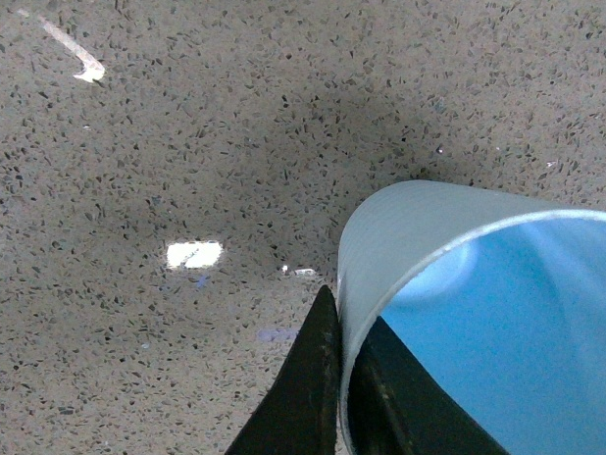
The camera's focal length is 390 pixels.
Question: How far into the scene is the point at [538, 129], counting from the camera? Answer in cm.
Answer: About 17.2 cm.

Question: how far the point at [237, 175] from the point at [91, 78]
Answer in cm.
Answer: Around 6.4 cm.

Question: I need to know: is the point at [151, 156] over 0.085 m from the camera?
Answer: yes

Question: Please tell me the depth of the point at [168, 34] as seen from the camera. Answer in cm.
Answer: About 14.6 cm.

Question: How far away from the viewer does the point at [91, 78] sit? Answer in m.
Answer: Estimated at 0.145 m.

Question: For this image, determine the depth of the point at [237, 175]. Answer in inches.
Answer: 6.2 in from the camera.

